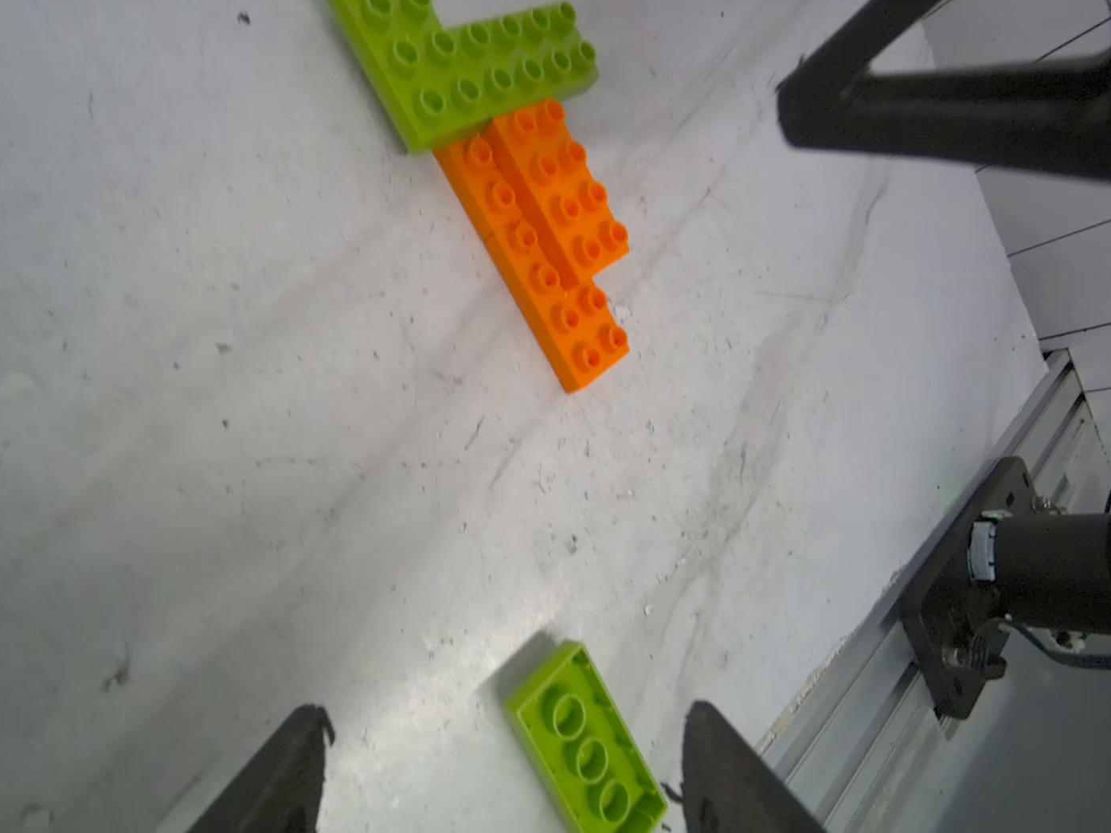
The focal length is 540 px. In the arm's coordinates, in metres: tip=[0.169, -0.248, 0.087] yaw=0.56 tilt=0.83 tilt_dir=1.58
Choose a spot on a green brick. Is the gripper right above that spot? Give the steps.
Green brick: at (565, 719)
Where the gripper would land: (354, 653)
Offset right in the picture ≈ 0.070 m
Offset up in the picture ≈ -0.025 m
Picture right, in the arm's axes = (cos(yaw), sin(yaw)) = (cos(0.56), sin(0.56)) = (0.847, 0.531)
Picture up, in the arm's axes = (-sin(yaw), cos(yaw)) = (-0.531, 0.847)
Move = offset right × picture right + offset up × picture up = 0.070 × (0.847, 0.531) + (-0.025) × (-0.531, 0.847) = (0.073, 0.016) m
New position = tip + move = (0.169, -0.248) + (0.073, 0.016) = (0.242, -0.232) m
Length of the move = √(0.073² + 0.016²) = 0.075 m
Lined up (within 0.02 m)? 0.075 ≥ 0.02, so no
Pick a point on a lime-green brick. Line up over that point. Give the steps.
Lime-green brick: at (528, 55)
Where the gripper would land: (354, 653)
Offset right in the picture ≈ 0.048 m
Offset up in the picture ≈ 0.193 m
Picture right, in the arm's axes = (cos(yaw), sin(yaw)) = (cos(0.56), sin(0.56)) = (0.847, 0.531)
Picture up, in the arm's axes = (-sin(yaw), cos(yaw)) = (-0.531, 0.847)
Move = offset right × picture right + offset up × picture up = 0.048 × (0.847, 0.531) + 0.193 × (-0.531, 0.847) = (-0.062, 0.189) m
New position = tip + move = (0.169, -0.248) + (-0.062, 0.189) = (0.107, -0.059) m
Length of the move = √((-0.062)² + 0.189²) = 0.199 m
Lined up already (within 0.02 m)? 0.199 ≥ 0.02, so no
